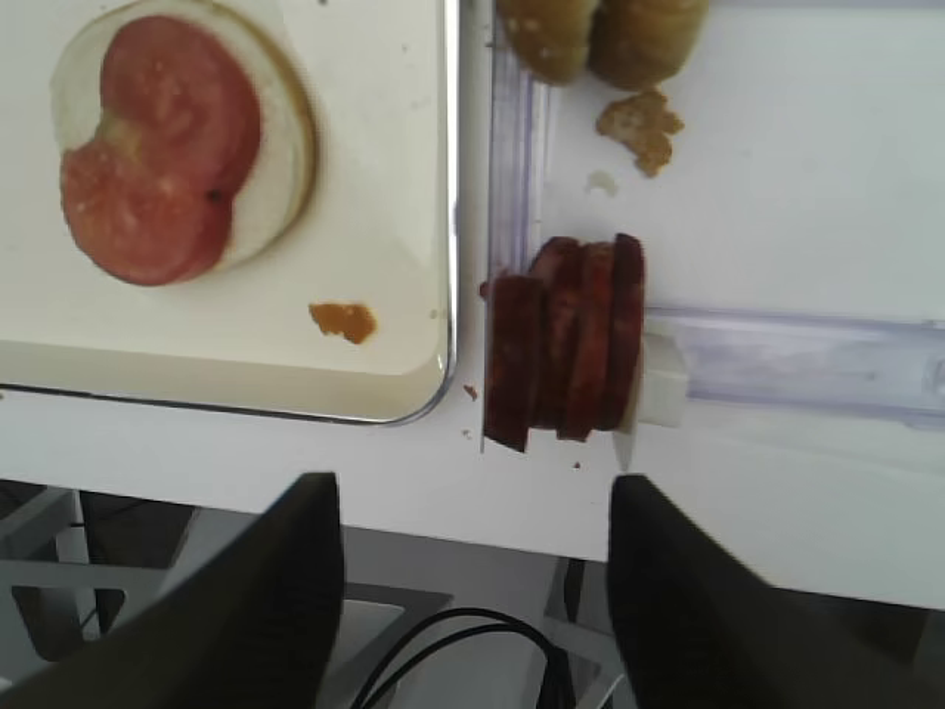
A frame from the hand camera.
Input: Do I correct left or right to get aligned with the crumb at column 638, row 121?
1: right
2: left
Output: 1: right
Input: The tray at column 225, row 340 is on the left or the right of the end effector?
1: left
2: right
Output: 1: left
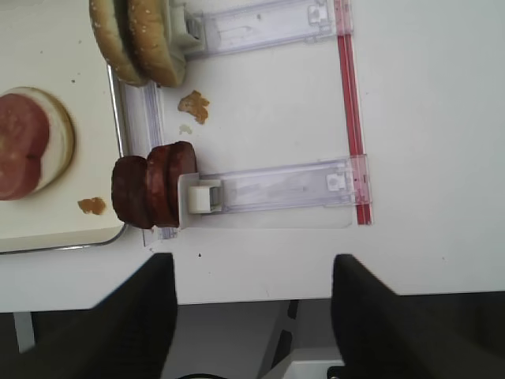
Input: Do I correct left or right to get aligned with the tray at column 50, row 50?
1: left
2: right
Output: 1: left
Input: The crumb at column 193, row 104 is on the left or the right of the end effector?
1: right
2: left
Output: 2: left
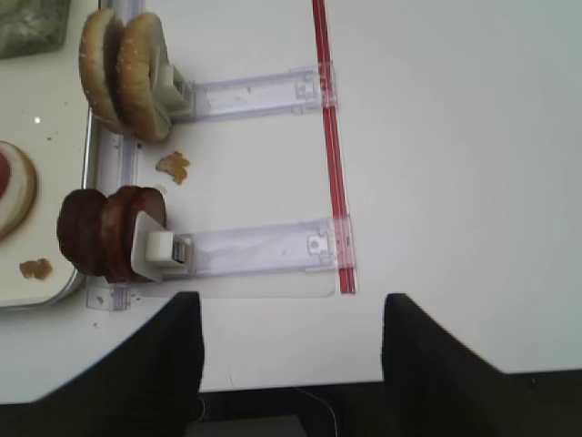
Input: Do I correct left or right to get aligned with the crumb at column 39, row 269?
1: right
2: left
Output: 2: left
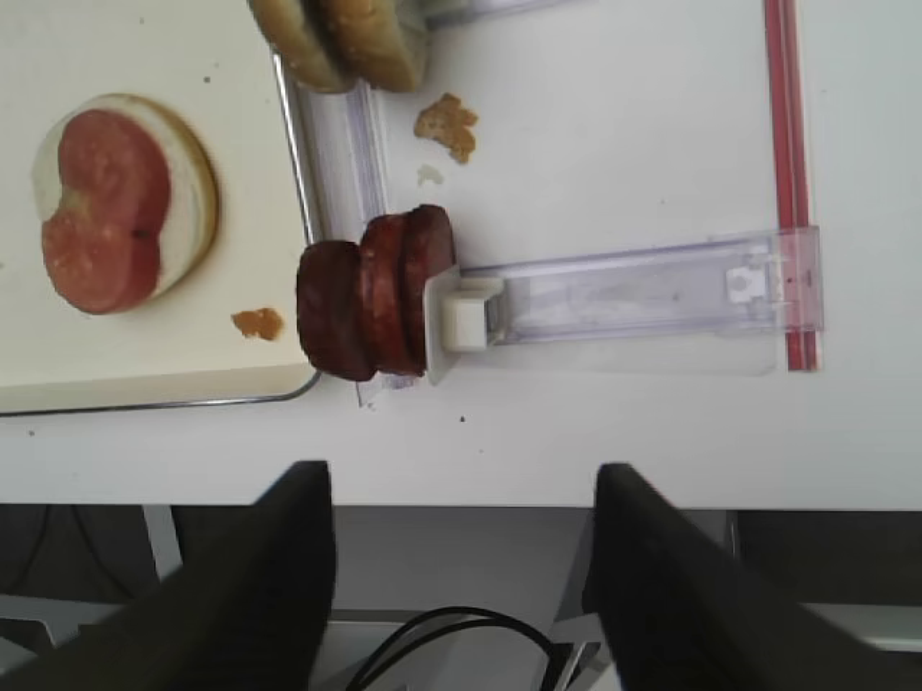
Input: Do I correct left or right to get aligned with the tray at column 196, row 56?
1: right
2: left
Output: 2: left
